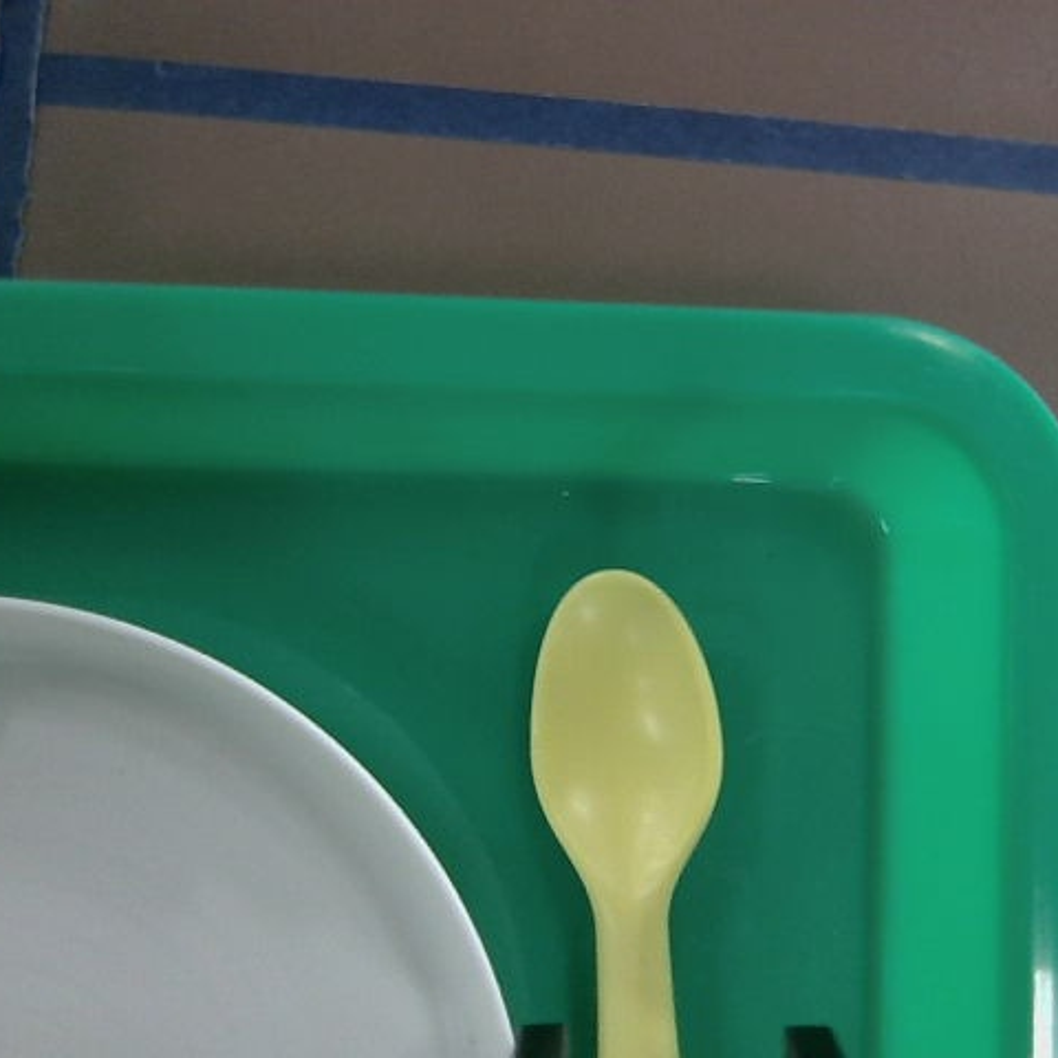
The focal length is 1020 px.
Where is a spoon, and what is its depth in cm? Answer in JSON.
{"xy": [627, 750], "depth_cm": 18.1}
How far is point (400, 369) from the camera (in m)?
0.158
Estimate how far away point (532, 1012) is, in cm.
18.7
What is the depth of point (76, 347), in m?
0.154
